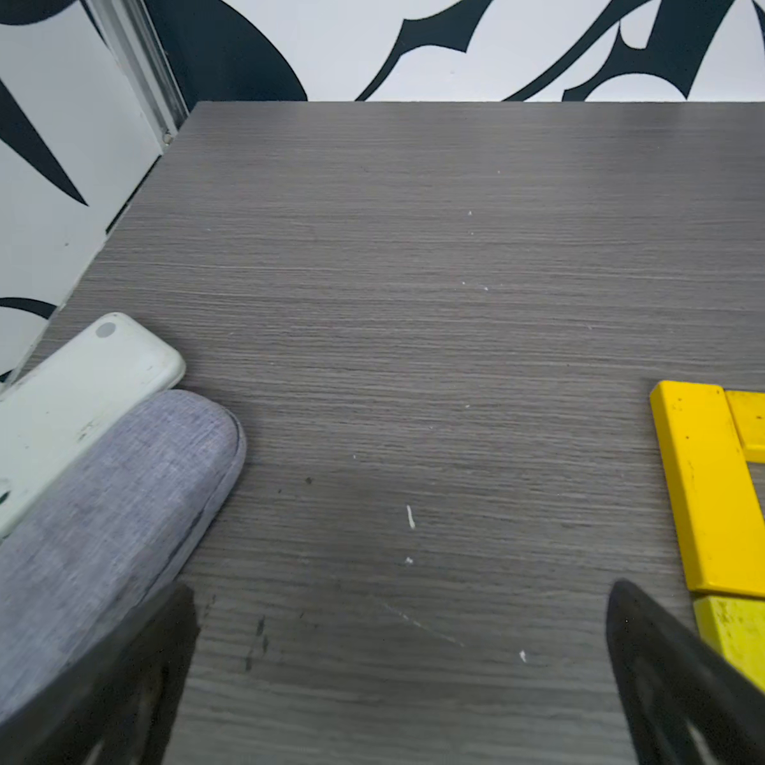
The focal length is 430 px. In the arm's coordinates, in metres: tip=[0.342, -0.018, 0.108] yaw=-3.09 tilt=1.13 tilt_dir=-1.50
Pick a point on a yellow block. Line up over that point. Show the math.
Yellow block: pixel (729, 561)
Going straight down, the gripper lands at: (399, 661)
Error right in the picture ~ 0.133 m
Error up in the picture ~ 0.029 m
Picture right, in the arm's axes = (cos(yaw), sin(yaw)) = (cos(-3.09), sin(-3.09)) = (-0.999, -0.052)
Picture up, in the arm's axes = (-sin(yaw), cos(yaw)) = (0.052, -0.999)
Move = error right * picture right + error up * picture up = 0.133 * (-0.999, -0.052) + 0.029 * (0.052, -0.999) = (-0.131, -0.036) m
Target = tip + move = (0.342, -0.018) + (-0.131, -0.036) = (0.211, -0.054) m
Length of the move = sqrt((-0.131)**2 + (-0.036)**2) = 0.136 m
Lined up to begin with (within 0.02 m)? 0.136 >= 0.02, so no
